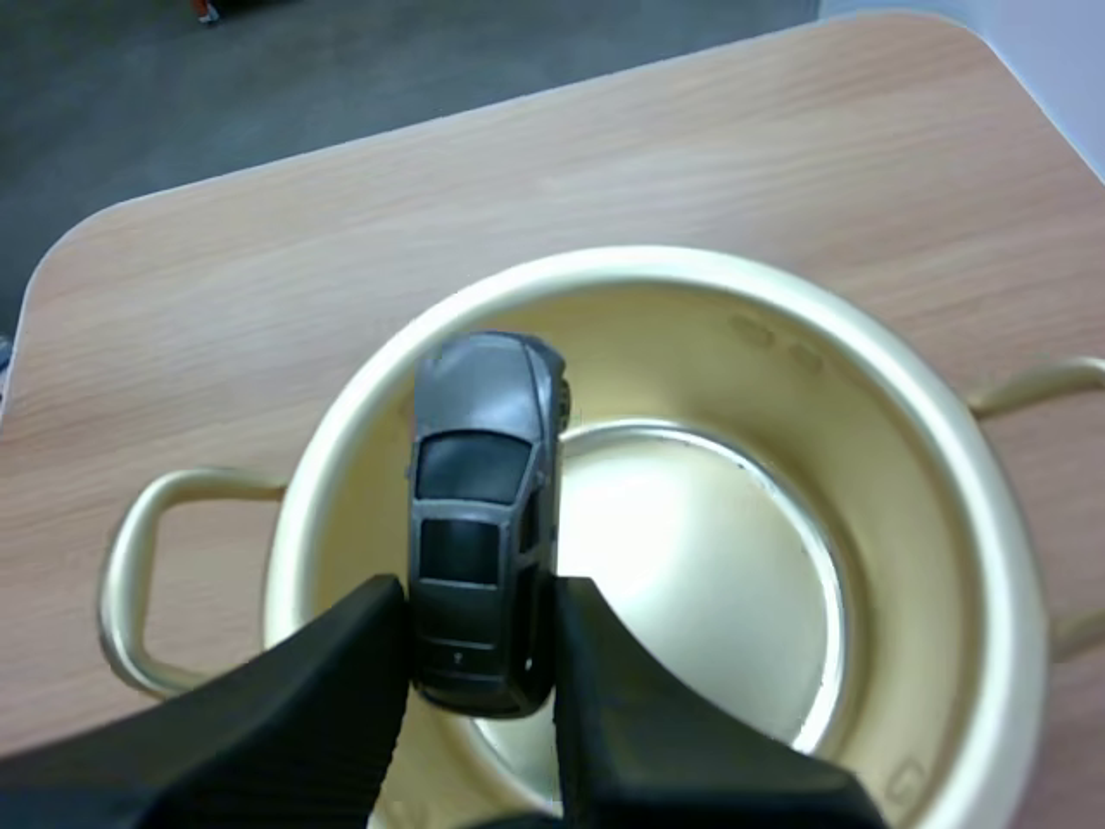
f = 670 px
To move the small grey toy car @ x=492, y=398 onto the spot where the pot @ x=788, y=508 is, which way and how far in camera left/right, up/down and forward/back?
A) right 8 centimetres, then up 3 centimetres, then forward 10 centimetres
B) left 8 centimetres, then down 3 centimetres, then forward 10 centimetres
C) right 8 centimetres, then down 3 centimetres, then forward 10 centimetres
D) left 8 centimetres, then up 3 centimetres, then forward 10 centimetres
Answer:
C
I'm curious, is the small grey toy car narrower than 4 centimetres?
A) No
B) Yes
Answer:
B
